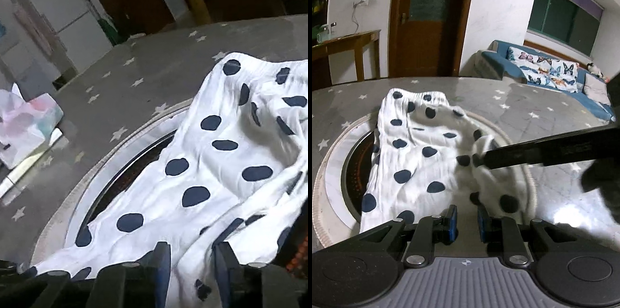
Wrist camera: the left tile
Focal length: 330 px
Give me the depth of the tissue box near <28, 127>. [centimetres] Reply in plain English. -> Looks like 44.8 cm.
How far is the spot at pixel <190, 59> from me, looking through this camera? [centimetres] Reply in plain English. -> 46.7 cm.
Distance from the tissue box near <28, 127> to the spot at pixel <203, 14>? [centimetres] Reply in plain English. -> That's roughly 150.7 cm.
